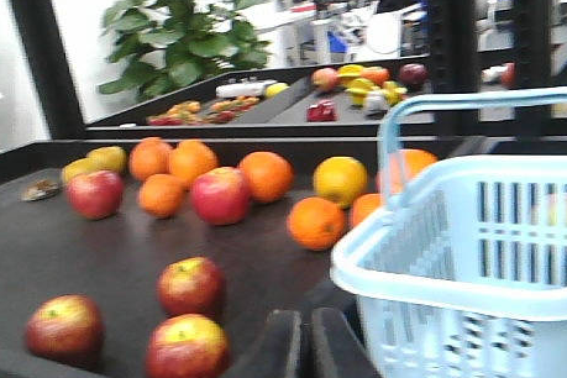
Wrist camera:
Input: camera image wise should i go up or down to be aiming at the apple at (187, 357)
Options: up | down
Output: down
Input: Advance the TCP 81 cm along its approach direction: would it remain short of the apple at (187, 357)?
Options: No | Yes
Output: No
Input: how far left or right do the fingers have to go to be in line with the apple at (187, 357)
Options: 9.7 cm to the left | 9.7 cm to the right
Output: 9.7 cm to the left
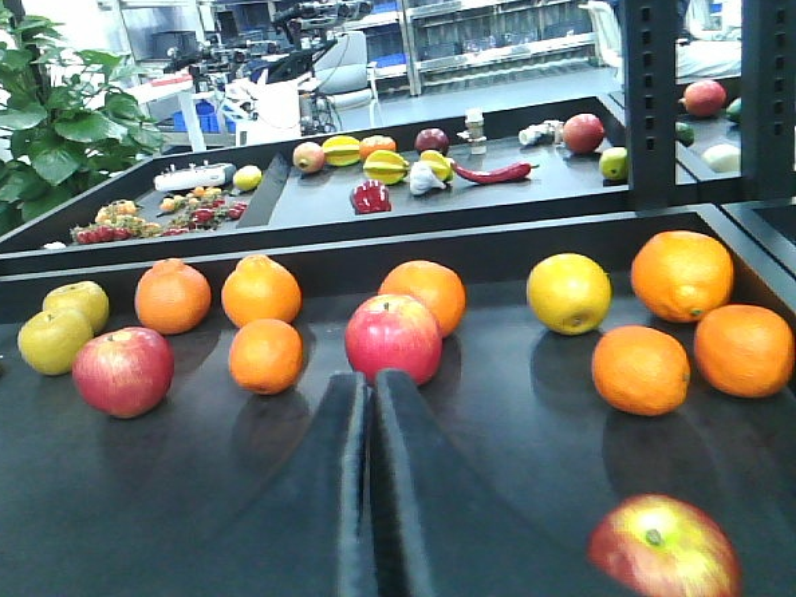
Input: camera image wise should i go up or down to be aiming at the apple at (657, 544)
Options: up | down
Output: down
Input: Advance the TCP 31 cm along its approach direction: would it remain short of the apple at (657, 544)?
Options: Yes | No
Output: No
Input: how far left or right do the fingers have to go to be in line with the apple at (657, 544)
Options: 14.8 cm to the left | 14.8 cm to the right
Output: 14.8 cm to the right
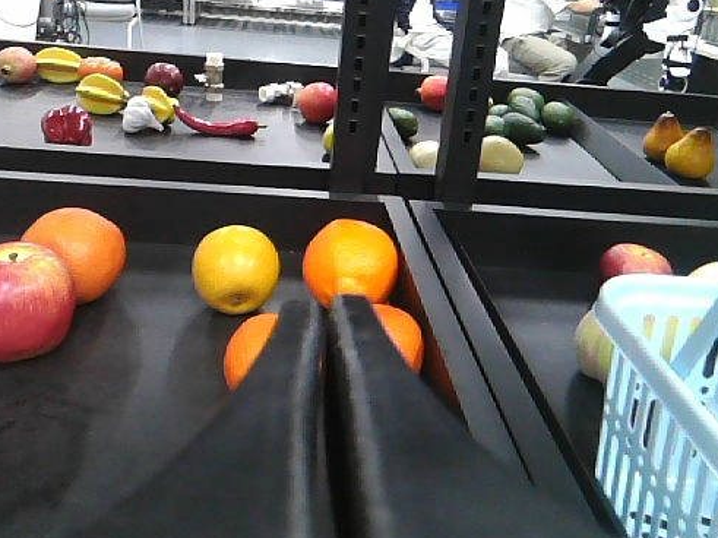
Input: camera image wise should i go up or down to be aiming at the basket at (704, 458)
Options: down | up
Output: down
Input: Advance the TCP 37 cm along its approach direction: would it remain short of the basket at (704, 458)?
Options: No | Yes
Output: No
Input: how far left or right do the fingers have to go to be in line with the basket at (704, 458)
Options: 18.1 cm to the left | 18.1 cm to the right
Output: 18.1 cm to the right
